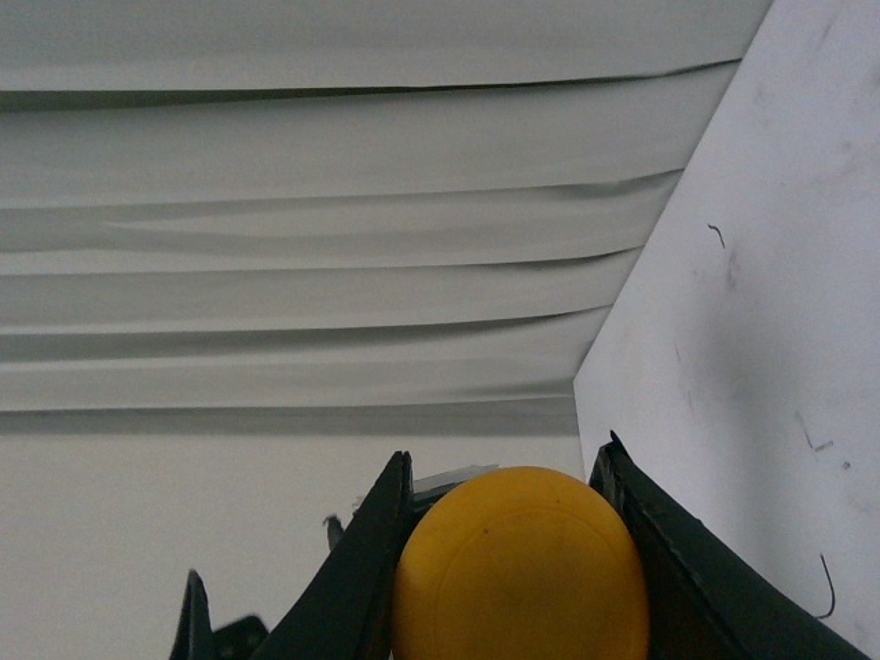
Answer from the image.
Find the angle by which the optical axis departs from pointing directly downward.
About 89 deg
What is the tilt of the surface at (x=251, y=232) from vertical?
About 3 deg
